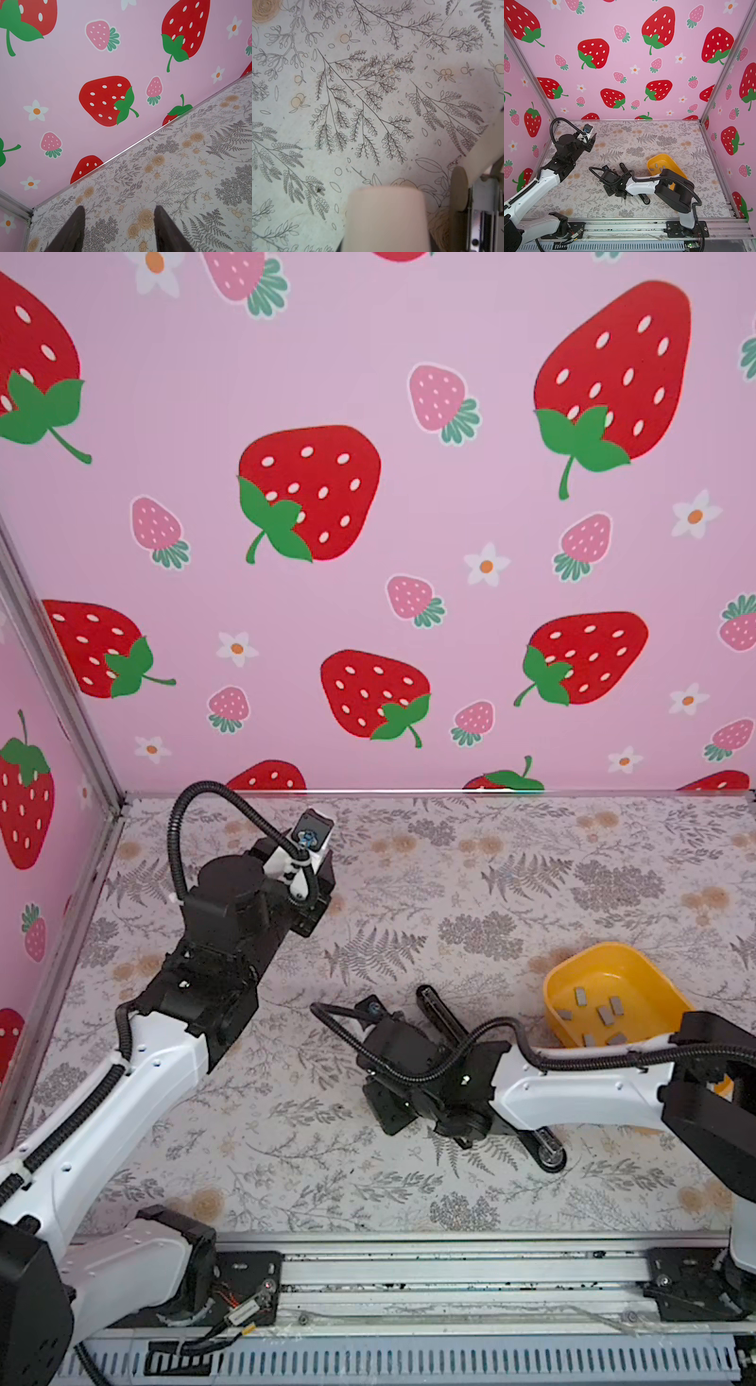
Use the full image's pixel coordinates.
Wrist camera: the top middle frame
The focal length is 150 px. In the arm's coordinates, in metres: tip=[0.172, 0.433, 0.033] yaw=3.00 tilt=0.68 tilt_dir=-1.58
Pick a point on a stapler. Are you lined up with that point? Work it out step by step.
Stapler: at (483, 203)
Spot straight below the gripper: (389, 208)
Gap right in the image ~ 0.058 m
Gap up in the image ~ 0.009 m
Image right, in the arm's axes = (cos(yaw), sin(yaw)) = (cos(3.00), sin(3.00)) = (-0.990, 0.141)
Image up, in the arm's axes = (-sin(yaw), cos(yaw)) = (-0.141, -0.990)
Move = gap right * image right + gap up * image up = 0.058 * (-0.990, 0.141) + 0.009 * (-0.141, -0.990) = (-0.059, -0.001) m
Goal = tip + move = (0.172, 0.433) + (-0.059, -0.001) = (0.113, 0.432) m
Distance to move = sqrt((-0.059)**2 + (-0.001)**2) = 0.059 m
Lined up (within 0.02 m)? 0.059 >= 0.02, so no
